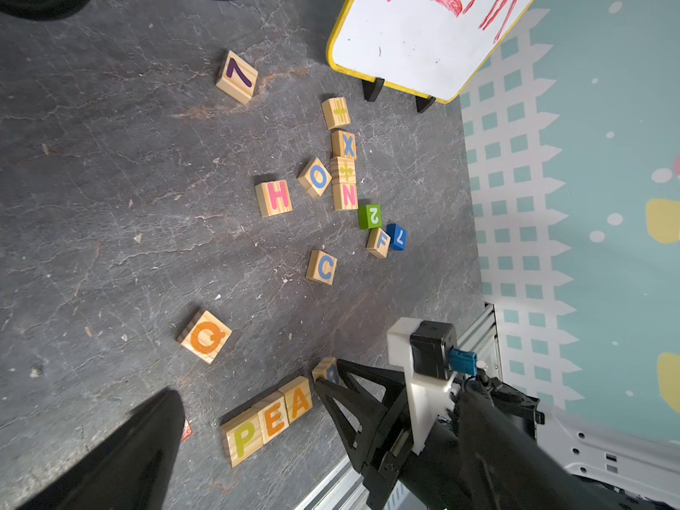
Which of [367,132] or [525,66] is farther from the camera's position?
[525,66]

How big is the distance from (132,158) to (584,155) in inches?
27.95

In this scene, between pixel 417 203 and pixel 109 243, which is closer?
pixel 109 243

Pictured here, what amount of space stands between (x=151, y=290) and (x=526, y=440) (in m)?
0.231

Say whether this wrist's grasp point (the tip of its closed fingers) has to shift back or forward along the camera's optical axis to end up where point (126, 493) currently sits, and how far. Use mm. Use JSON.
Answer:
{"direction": "back", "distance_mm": 25}

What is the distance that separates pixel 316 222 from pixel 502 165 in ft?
1.714

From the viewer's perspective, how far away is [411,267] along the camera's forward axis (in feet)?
1.553

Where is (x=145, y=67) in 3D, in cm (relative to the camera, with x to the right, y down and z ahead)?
(-15.1, -13.6, 20.6)

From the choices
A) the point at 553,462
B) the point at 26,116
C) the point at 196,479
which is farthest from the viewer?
the point at 196,479

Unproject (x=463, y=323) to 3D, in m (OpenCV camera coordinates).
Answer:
(0.249, 0.130, 0.607)

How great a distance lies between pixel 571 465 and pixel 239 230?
1.517 feet

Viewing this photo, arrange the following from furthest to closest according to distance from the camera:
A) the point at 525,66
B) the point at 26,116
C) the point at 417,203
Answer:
the point at 525,66 > the point at 417,203 > the point at 26,116

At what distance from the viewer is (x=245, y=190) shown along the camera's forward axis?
265 millimetres

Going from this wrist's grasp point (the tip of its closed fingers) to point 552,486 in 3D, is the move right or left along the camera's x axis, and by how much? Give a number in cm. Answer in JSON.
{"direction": "right", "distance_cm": 5.2}

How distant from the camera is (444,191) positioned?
570 millimetres

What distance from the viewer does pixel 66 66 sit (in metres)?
0.172

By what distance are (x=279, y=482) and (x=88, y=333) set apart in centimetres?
21.9

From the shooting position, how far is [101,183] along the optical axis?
18.5 centimetres

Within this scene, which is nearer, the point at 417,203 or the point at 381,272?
the point at 381,272

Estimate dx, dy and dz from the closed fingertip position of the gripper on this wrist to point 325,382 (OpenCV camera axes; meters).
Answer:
(-0.009, 0.076, 0.204)

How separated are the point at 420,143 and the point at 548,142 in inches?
11.11

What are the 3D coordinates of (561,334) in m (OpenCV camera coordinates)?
(0.464, 0.156, 0.642)

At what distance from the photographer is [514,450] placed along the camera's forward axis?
0.075 m

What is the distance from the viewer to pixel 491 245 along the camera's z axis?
0.701m

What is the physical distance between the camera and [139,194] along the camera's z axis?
0.202 metres

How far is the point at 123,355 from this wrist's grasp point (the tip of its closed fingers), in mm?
177

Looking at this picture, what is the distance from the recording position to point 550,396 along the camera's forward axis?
68.3 centimetres
